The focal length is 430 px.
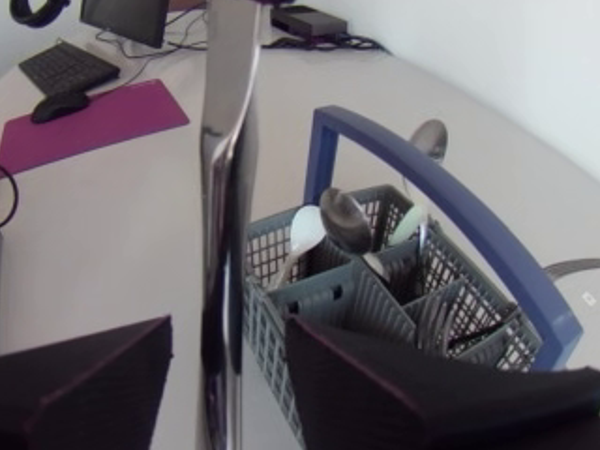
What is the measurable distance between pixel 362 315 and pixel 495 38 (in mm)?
685

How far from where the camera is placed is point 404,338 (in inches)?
10.28

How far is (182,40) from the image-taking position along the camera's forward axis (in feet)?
3.57

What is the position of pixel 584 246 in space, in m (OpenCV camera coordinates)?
(0.391, 0.031, 0.488)

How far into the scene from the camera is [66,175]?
1.867 feet

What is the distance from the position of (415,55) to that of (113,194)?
0.76 m

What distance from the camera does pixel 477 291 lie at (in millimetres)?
288

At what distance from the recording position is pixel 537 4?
601mm

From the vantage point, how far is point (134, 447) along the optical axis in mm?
72

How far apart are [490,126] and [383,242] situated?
1.601 feet

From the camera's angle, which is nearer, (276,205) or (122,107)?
(276,205)

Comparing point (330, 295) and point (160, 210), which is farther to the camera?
point (160, 210)

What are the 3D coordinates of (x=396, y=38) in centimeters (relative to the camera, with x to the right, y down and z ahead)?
(25.1, -45.5, 96.8)

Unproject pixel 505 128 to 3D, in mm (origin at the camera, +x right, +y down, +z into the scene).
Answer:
(393, -176, 725)

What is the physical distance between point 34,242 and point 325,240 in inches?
14.61

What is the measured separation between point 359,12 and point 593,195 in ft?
2.54

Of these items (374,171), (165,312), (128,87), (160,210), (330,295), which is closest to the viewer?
(330,295)

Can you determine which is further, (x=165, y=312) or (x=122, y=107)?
(x=122, y=107)

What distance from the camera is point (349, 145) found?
0.65 metres

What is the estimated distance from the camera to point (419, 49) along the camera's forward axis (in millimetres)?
916

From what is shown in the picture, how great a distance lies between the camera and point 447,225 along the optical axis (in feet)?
1.68

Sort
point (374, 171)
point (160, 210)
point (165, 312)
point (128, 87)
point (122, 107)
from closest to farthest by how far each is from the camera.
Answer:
point (165, 312) → point (160, 210) → point (374, 171) → point (122, 107) → point (128, 87)

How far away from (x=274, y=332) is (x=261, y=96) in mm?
594
